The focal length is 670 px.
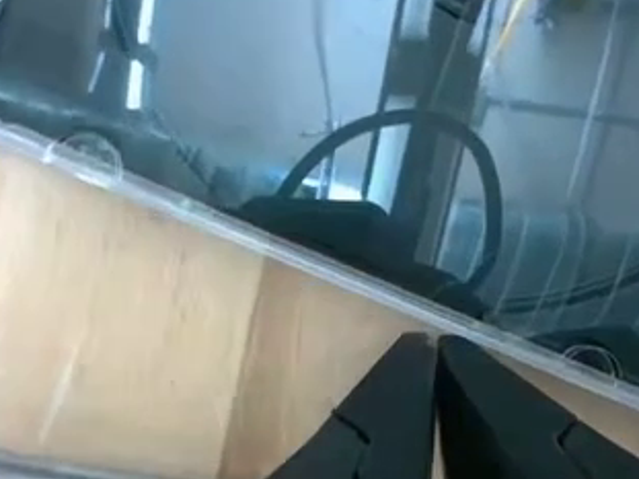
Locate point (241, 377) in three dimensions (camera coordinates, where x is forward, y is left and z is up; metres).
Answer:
(0.099, 0.011, -0.020)

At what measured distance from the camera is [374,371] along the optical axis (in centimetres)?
8.9

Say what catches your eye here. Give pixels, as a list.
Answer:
- dark square clear-lidded jewel case (428, 97)

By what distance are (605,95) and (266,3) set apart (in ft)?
0.188

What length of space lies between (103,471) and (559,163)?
0.278 feet

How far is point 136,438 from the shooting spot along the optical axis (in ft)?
0.324

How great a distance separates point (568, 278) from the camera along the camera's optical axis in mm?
104

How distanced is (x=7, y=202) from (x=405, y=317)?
0.060 meters

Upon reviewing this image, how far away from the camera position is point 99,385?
3.87 inches

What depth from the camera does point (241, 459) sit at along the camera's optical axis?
0.327ft

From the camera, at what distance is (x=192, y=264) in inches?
3.87

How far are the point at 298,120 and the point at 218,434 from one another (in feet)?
0.158

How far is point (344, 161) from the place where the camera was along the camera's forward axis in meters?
0.101

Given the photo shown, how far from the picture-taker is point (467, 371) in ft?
0.285

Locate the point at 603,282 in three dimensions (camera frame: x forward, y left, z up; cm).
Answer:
(10.5, -4.6, -0.7)
